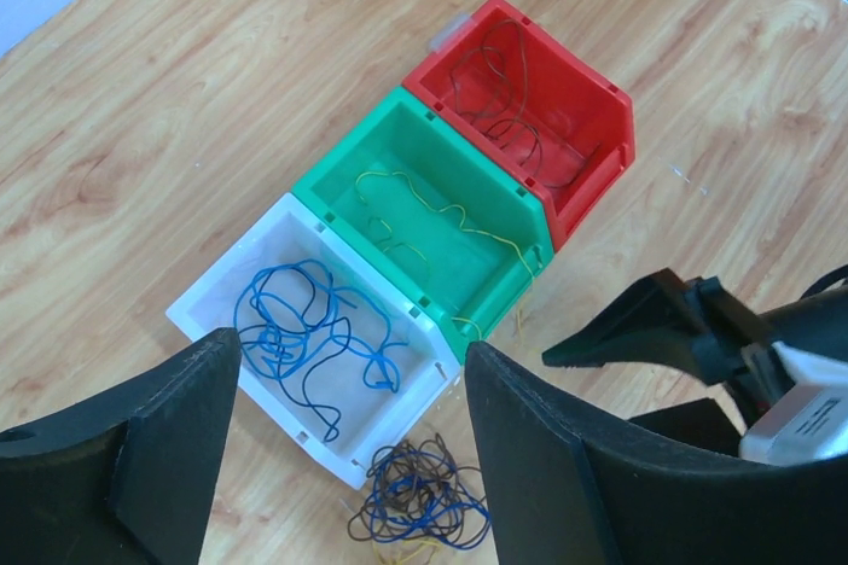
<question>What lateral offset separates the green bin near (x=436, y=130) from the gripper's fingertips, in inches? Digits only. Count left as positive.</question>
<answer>-2.3</answer>
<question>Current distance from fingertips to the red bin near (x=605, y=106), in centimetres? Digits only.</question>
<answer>37.5</answer>
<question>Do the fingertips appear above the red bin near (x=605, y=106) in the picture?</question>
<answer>no</answer>
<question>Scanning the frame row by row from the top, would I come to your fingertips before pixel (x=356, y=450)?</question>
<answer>yes</answer>
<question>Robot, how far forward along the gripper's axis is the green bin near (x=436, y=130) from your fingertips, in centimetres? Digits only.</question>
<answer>25.7</answer>
